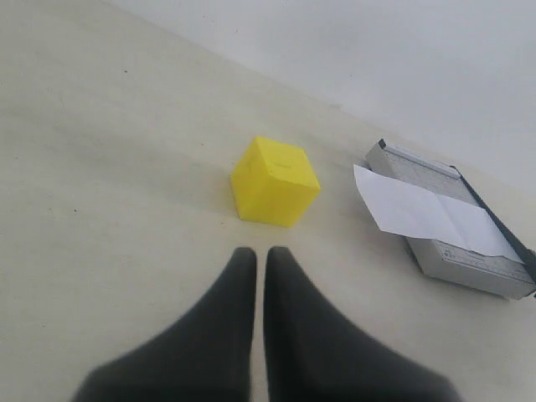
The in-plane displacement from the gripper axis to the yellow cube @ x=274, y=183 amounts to 1.5 cm to the right and 5.9 cm down.
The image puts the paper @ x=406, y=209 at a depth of 50.2 cm.
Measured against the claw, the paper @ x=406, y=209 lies right.
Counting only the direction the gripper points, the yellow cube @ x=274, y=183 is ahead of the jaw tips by 23.9 cm.
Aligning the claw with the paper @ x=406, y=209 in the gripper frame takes 18.4 cm to the right and 13.7 cm down.
